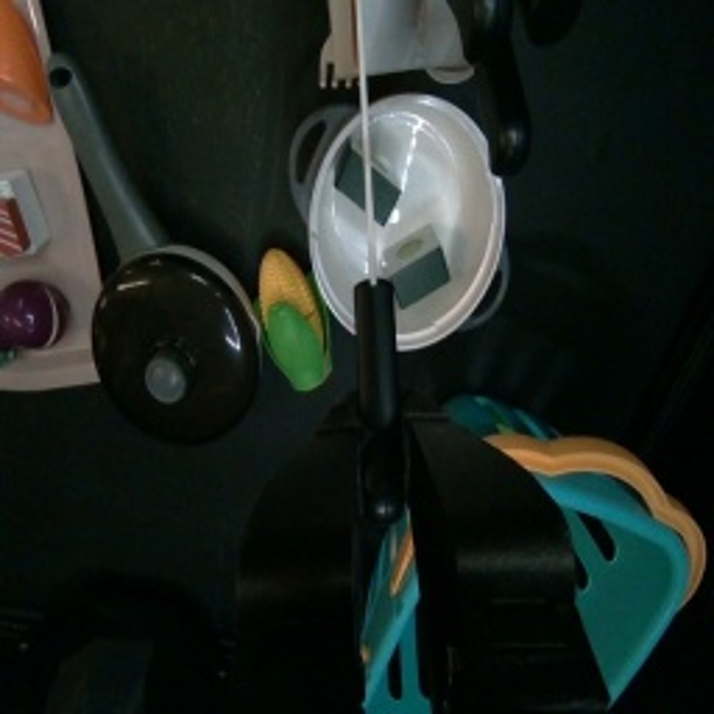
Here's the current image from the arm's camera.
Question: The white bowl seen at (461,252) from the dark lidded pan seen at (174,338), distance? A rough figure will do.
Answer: I get 0.20 metres.

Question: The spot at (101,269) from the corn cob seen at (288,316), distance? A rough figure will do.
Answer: I get 0.14 metres.

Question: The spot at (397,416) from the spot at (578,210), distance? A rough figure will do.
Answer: I get 0.27 metres.

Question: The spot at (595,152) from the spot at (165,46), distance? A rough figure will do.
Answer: I get 0.29 metres.

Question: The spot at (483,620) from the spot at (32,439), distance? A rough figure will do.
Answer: I get 0.41 metres.

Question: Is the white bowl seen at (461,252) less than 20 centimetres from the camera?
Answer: no

